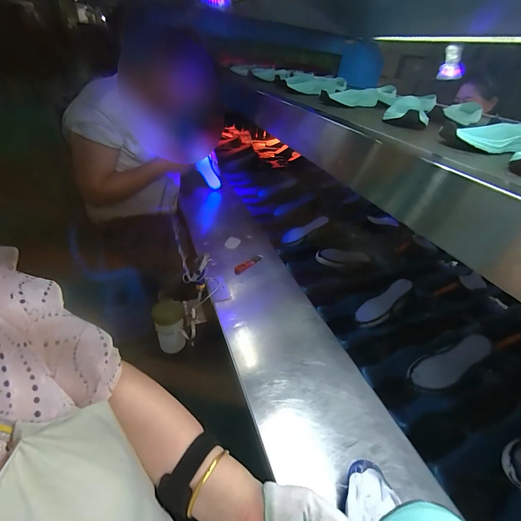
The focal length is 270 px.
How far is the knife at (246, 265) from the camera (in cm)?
80.4
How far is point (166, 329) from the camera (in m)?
0.691
